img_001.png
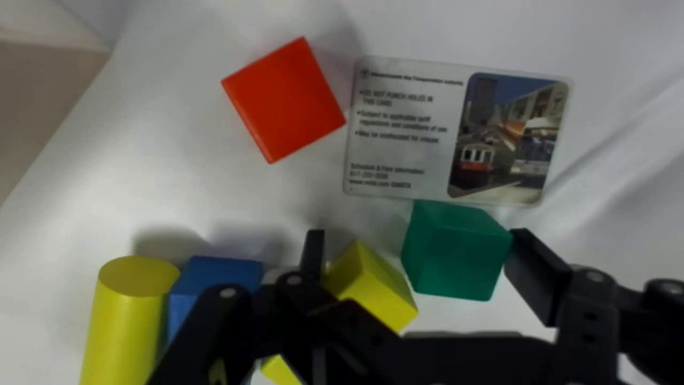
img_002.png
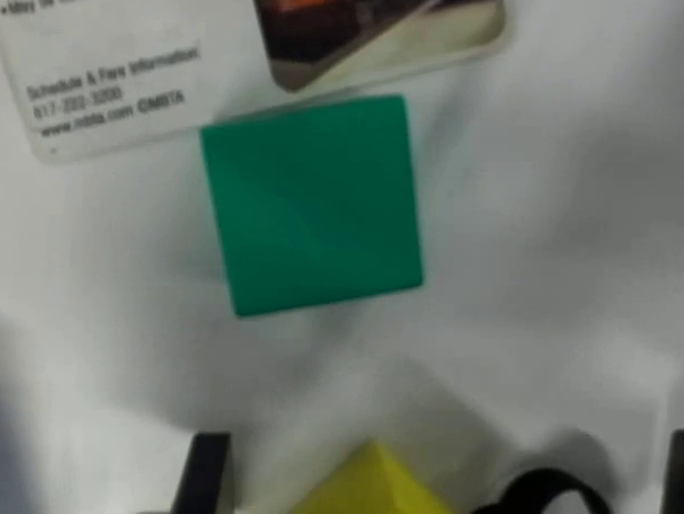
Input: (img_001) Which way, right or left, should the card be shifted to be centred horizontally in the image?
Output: Left.
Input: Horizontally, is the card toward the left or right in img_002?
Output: Left.
